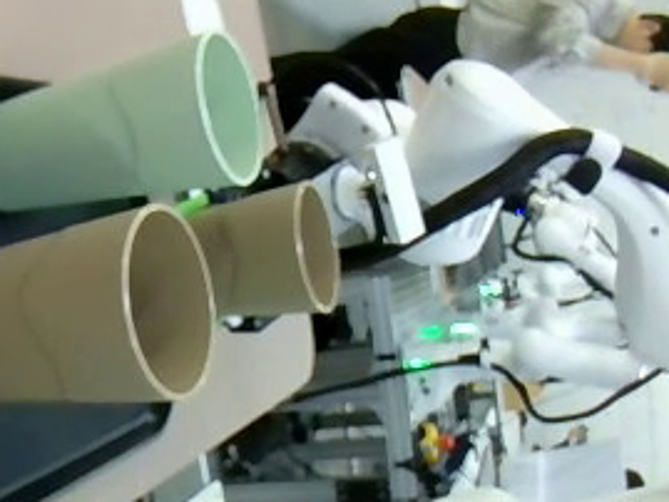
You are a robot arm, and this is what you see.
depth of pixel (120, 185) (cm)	49
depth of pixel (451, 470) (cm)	239
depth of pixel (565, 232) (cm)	234
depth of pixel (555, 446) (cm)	256
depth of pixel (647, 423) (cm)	467
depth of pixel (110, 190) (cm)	50
